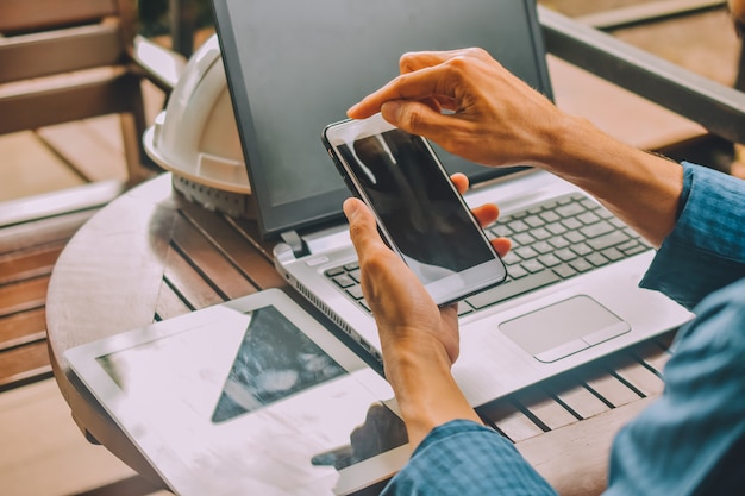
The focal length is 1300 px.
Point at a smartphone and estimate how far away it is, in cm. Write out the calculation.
Pixel: (414, 207)
Edges: (345, 121), (481, 290)
Size in the image = sqrt((481 - 345)**2 + (290 - 121)**2) = 217 px
True size ~ 15.7 cm
Depth = focal length * true size / size in the image = 1300 * 15.7 / 217 = 94.1 cm
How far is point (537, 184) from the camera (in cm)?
114.4
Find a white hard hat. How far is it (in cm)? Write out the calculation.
Pixel: (200, 127)
Edges: (195, 51), (208, 206)
Size in the image = sqrt((208 - 195)**2 + (206 - 51)**2) = 156 px
True size ~ 13.2 cm
Depth = focal length * true size / size in the image = 1300 * 13.2 / 156 = 110.0 cm
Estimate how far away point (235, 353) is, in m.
0.94
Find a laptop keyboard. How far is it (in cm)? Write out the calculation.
Pixel: (537, 249)
Edges: (346, 294), (634, 232)
Size in the image = sqrt((634 - 346)**2 + (294 - 232)**2) = 295 px
True size ~ 24.0 cm
Depth = focal length * true size / size in the image = 1300 * 24.0 / 295 = 105.8 cm
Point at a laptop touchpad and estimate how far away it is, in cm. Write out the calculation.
Pixel: (564, 328)
Edges: (507, 336), (626, 322)
Size in the image = sqrt((626 - 507)**2 + (336 - 322)**2) = 120 px
True size ~ 8.8 cm
Depth = focal length * true size / size in the image = 1300 * 8.8 / 120 = 95.3 cm
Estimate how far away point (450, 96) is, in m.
0.93
